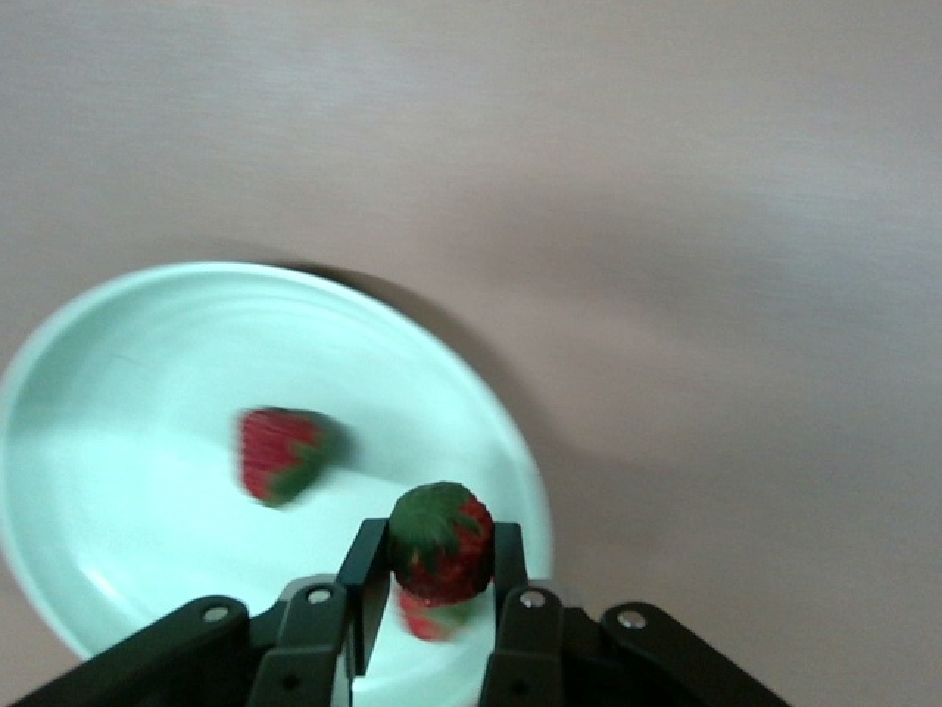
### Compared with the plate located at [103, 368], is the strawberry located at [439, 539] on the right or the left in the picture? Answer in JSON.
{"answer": "right"}

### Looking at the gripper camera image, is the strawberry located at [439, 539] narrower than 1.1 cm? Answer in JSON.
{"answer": false}

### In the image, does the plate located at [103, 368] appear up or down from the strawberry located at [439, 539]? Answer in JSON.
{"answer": "up"}

